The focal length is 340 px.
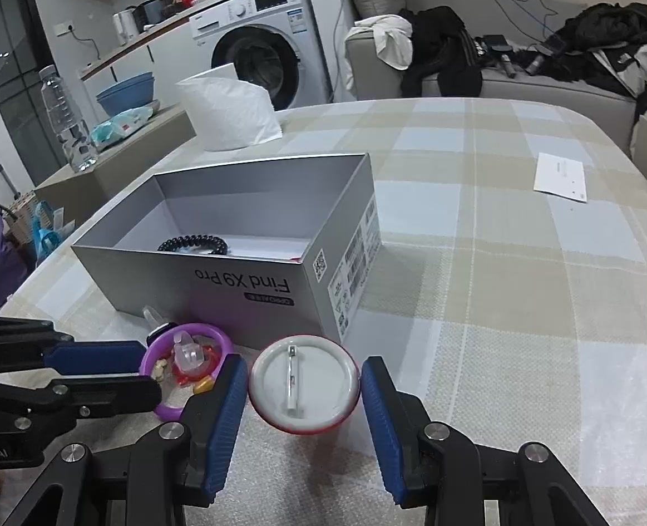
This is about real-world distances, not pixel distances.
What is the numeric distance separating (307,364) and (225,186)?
6.41 inches

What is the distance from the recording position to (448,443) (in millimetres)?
71

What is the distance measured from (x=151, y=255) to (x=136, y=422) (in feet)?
0.296

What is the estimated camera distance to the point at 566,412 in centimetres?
11.1

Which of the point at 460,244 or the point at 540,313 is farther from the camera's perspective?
the point at 460,244

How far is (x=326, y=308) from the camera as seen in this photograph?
0.143 metres

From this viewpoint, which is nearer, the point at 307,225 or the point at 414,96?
the point at 307,225

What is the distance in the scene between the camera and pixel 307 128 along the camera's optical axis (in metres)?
0.465

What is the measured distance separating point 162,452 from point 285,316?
85 mm

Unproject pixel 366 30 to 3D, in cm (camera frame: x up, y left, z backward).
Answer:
(84.0, -16.6, -102.6)

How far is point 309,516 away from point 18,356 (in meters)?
0.168

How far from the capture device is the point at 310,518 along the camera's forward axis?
104mm

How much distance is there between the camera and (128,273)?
0.178m

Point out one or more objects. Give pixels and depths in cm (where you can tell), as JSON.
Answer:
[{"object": "purple bracelet", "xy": [215, 335]}, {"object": "washing machine", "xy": [263, 51], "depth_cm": 131.9}, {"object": "black coiled band", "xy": [190, 243]}, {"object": "grey open box", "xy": [240, 289], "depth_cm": 14.3}, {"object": "paper slip", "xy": [560, 176], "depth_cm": 25.1}]

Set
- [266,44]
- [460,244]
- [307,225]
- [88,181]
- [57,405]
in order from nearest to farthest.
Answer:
[57,405]
[460,244]
[307,225]
[88,181]
[266,44]

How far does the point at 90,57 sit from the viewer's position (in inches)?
69.34

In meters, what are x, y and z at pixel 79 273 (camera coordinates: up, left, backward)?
(-0.009, 0.253, -0.291)

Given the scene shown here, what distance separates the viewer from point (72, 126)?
0.453 m
